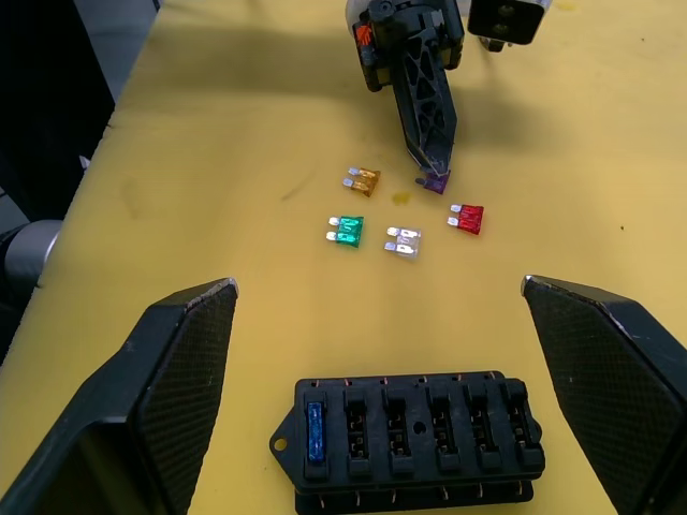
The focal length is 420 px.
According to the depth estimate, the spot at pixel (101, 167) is 23.6 cm from the camera.
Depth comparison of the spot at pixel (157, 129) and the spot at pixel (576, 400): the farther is the spot at pixel (157, 129).
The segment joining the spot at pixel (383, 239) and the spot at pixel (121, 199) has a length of 14.4 cm.
